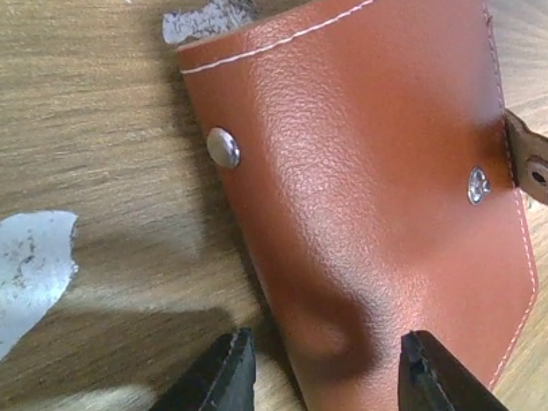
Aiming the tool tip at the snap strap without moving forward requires five centimetres right and two centimetres up.
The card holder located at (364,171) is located four centimetres from the end effector's fingertips.
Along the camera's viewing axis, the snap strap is twelve centimetres out.
